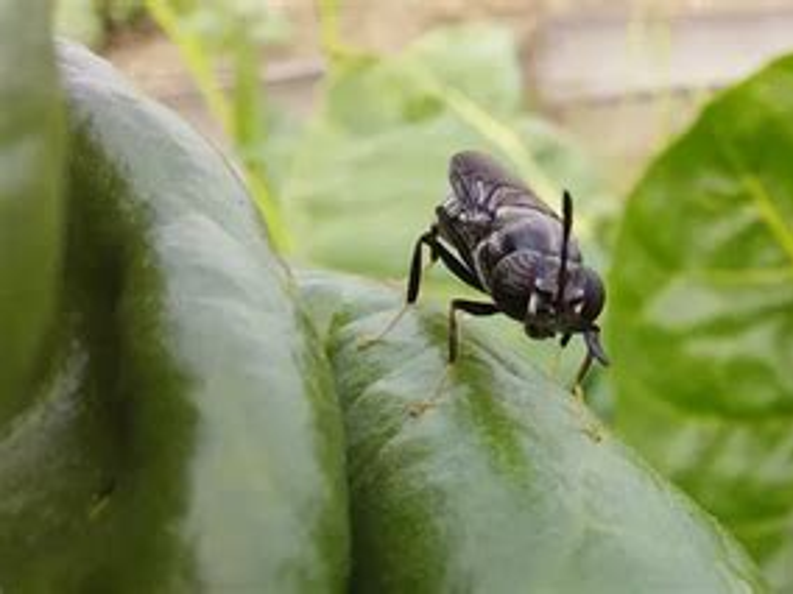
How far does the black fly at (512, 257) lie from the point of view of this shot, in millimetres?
approximately 215 millimetres

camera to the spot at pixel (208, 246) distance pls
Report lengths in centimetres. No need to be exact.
approximately 16 centimetres

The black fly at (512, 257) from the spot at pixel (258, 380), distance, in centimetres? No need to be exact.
approximately 6 centimetres

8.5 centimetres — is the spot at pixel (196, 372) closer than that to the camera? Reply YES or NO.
NO

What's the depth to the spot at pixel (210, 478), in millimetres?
approximately 156 millimetres

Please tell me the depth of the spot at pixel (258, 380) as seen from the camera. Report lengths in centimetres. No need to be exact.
approximately 16 centimetres

